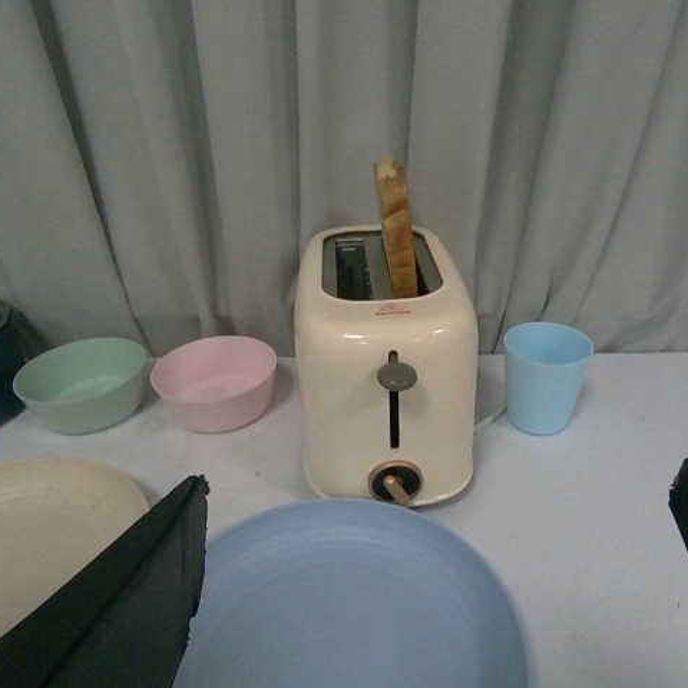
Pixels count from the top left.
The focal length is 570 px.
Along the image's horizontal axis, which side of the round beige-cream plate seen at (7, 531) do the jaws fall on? right
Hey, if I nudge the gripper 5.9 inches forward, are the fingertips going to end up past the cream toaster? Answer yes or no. No.
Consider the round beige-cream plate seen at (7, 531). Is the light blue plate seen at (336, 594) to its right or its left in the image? right
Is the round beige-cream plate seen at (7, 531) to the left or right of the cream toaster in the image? left
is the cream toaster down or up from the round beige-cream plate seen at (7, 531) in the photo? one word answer up
